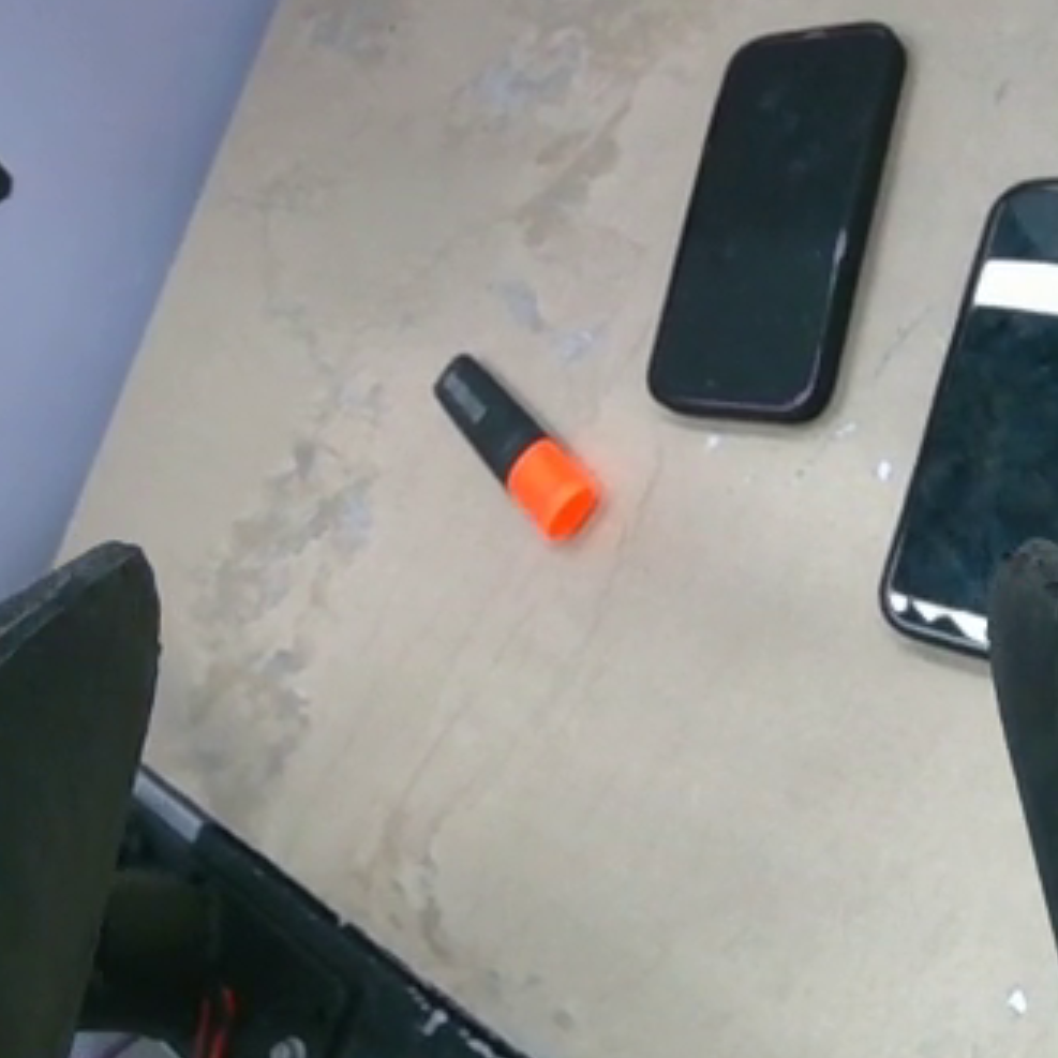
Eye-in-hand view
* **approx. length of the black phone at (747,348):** 5.9 inches.
